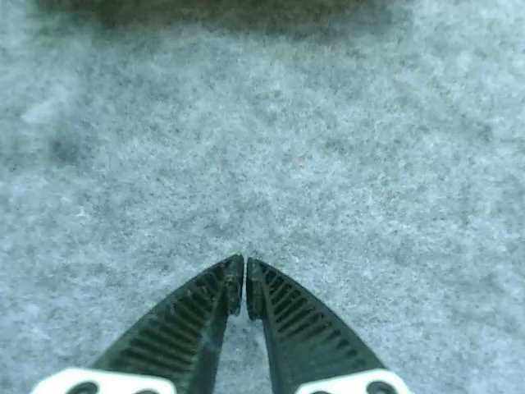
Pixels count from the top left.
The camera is 5.4 inches above the floor.
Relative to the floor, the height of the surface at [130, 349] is 2.0 inches.
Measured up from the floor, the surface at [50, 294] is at 0.0 inches.
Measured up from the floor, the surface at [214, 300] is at 1.2 inches.
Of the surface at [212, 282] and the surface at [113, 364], the surface at [113, 364] is higher.
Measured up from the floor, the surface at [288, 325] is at 1.6 inches.
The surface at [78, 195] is 0.0 inches above the floor.
